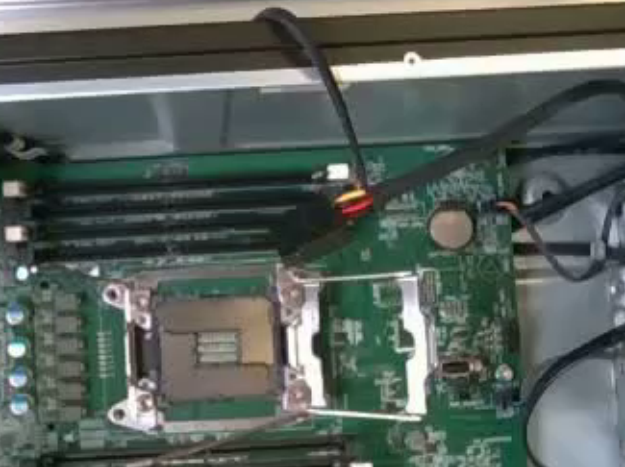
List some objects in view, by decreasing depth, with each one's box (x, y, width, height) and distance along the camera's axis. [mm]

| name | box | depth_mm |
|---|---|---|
| black power cable | [498, 202, 108, 81] | 375 |
| black memory slot | [35, 213, 240, 29] | 358 |
| black memory slot | [35, 234, 240, 27] | 357 |
| black memory slot | [37, 173, 300, 25] | 357 |
| black memory slot | [31, 192, 284, 33] | 356 |
| metal CPU socket | [154, 296, 125, 110] | 356 |
| black power cable | [256, 8, 113, 180] | 206 |

